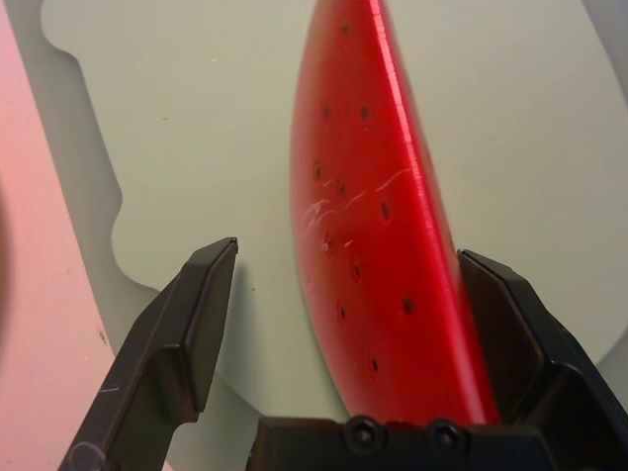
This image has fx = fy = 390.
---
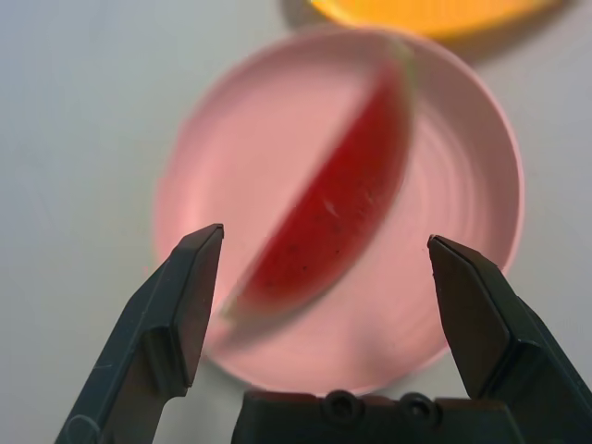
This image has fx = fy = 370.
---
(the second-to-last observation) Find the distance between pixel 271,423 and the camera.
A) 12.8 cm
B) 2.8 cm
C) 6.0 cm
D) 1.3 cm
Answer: C
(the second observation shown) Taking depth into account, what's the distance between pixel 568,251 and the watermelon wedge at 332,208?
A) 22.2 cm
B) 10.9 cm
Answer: B
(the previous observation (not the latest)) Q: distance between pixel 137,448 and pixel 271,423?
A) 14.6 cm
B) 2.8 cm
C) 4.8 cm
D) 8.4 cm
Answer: B
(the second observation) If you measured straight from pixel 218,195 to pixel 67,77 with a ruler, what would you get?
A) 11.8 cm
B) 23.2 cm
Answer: B
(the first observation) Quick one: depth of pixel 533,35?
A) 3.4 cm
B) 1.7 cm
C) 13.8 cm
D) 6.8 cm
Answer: C
